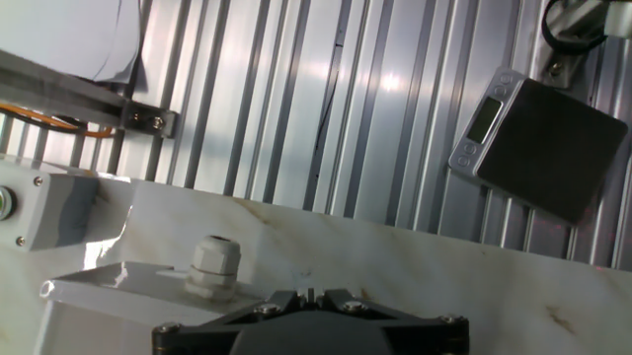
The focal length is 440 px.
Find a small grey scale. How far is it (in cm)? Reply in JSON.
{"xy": [539, 148], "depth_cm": 40.2}
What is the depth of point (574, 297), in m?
0.404
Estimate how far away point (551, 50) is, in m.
0.414
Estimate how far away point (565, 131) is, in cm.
40.1
